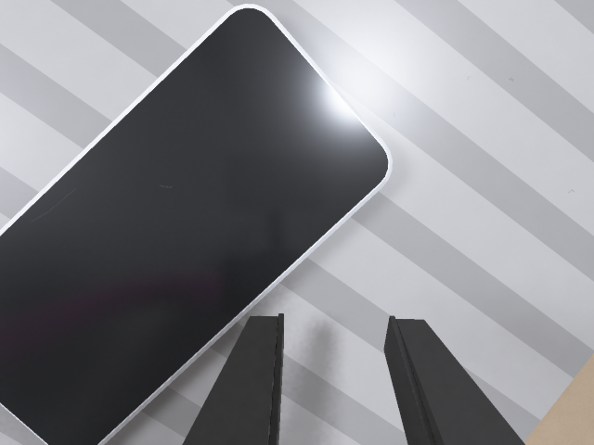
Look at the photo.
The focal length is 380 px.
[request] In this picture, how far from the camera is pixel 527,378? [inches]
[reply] 5.9 in
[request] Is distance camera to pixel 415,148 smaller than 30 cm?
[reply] yes
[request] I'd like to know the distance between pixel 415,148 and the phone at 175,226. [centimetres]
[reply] 8.9 cm
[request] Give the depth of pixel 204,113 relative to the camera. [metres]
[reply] 0.123 m
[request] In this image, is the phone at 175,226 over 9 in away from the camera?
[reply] no
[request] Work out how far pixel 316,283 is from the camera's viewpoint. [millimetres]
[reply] 140 mm
